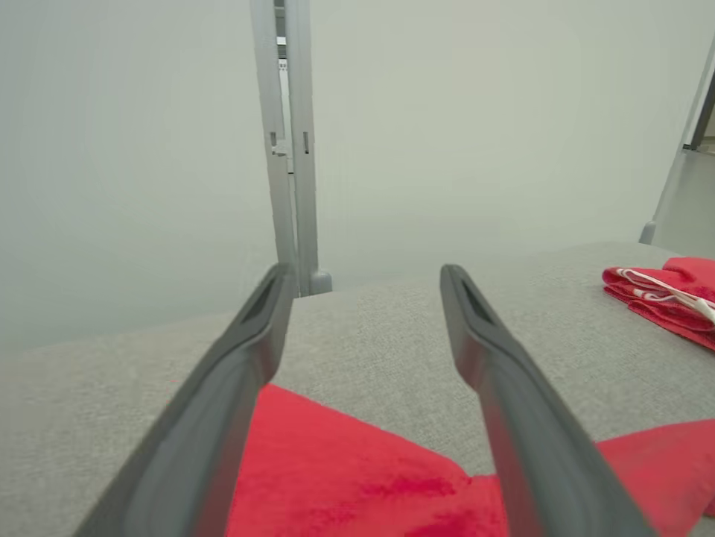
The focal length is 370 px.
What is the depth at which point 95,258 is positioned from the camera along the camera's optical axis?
0.563m

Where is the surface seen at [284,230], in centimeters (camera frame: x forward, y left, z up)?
(65.3, 13.1, 6.8)

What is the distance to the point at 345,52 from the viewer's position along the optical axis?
1.817 feet

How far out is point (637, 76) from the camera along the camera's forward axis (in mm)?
769

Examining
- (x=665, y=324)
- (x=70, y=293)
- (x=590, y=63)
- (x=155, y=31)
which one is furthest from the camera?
(x=590, y=63)

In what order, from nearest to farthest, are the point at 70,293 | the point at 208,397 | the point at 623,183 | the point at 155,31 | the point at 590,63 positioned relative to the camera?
the point at 208,397
the point at 155,31
the point at 70,293
the point at 590,63
the point at 623,183

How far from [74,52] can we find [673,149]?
127.8 cm

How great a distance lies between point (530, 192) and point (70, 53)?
850 millimetres

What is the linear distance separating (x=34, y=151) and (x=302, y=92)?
382 mm

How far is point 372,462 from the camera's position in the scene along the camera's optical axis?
0.196m

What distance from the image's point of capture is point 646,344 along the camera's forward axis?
321 millimetres

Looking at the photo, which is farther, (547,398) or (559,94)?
(559,94)

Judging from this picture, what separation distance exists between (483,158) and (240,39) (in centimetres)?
49.0

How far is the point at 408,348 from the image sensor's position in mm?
311

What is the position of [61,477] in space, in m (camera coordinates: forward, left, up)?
(0.207, 0.173, -0.123)

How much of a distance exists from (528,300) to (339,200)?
38.2 cm

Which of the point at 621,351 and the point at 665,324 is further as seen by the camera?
the point at 665,324

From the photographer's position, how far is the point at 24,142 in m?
0.465

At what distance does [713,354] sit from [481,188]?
1.684ft

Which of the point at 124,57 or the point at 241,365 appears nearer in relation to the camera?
the point at 241,365

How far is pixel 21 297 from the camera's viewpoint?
0.549m

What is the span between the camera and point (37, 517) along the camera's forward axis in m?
0.187

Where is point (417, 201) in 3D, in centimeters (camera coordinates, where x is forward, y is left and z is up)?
(72.0, -11.9, 13.3)
